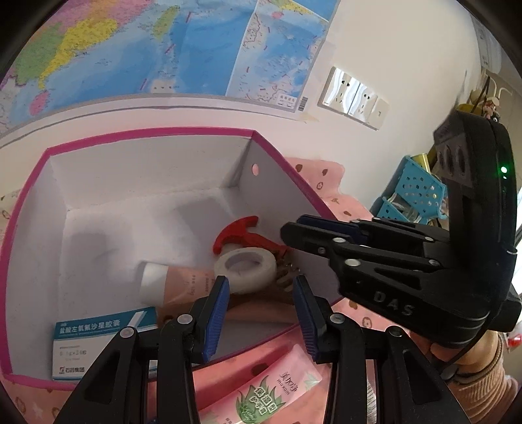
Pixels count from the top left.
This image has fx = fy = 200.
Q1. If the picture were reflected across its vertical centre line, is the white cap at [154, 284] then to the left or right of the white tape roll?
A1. right

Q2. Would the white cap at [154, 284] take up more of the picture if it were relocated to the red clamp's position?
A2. no

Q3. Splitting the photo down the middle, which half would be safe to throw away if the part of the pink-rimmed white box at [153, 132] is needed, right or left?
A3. right

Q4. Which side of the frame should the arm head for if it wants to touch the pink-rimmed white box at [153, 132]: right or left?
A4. left

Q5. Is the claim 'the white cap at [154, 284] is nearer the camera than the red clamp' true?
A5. yes

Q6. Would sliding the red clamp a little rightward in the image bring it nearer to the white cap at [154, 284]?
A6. no

